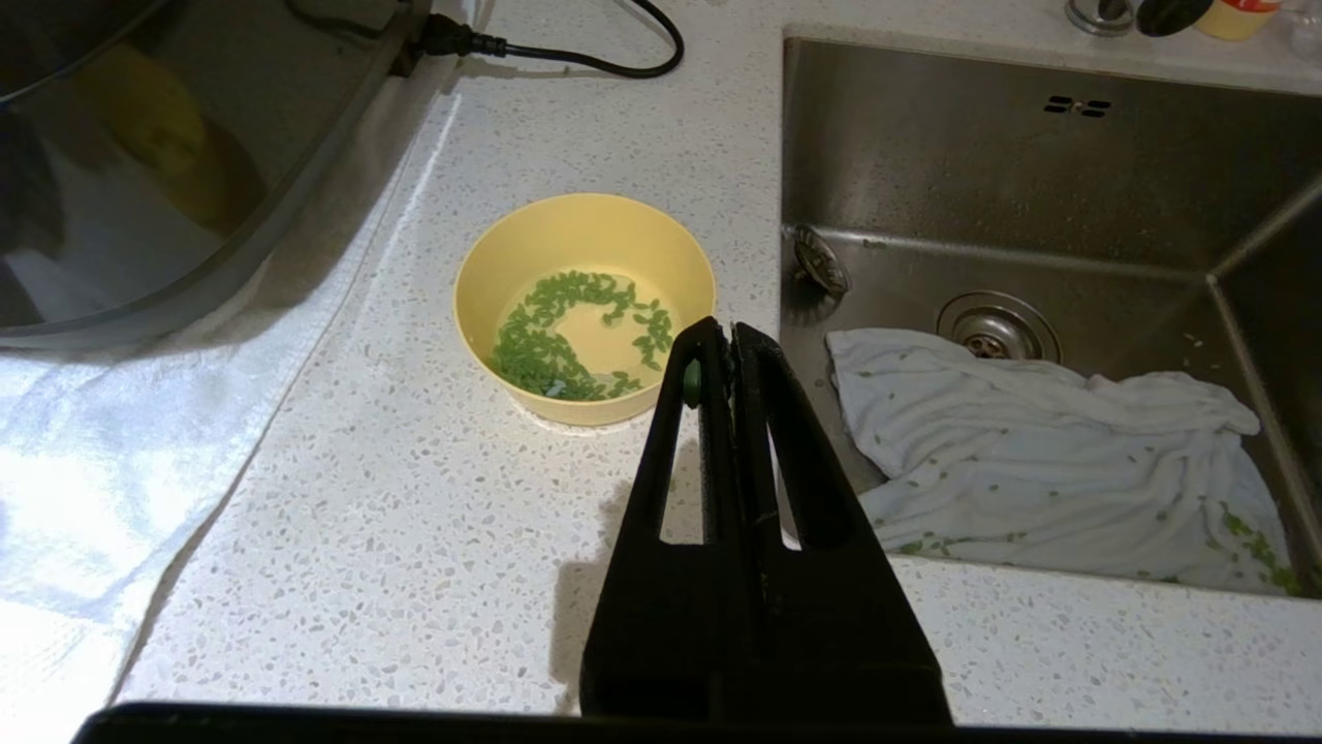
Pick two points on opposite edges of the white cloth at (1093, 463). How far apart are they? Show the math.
Real span ≈ 32.5 cm
Edges: (852, 435), (1264, 483)
Apparent span = √((1264 - 852)² + (483 - 435)²) = 415 px
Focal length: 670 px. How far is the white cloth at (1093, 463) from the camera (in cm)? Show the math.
Depth = focal length × real span / apparent span = 670 × 32.5 / 415 = 52.5 cm
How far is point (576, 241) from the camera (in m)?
0.320
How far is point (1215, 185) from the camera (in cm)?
53.7
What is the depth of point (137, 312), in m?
0.229
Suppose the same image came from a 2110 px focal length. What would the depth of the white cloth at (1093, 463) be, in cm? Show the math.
Depth = focal length × real span / apparent span = 2110 × 32.5 / 415 = 165.2 cm
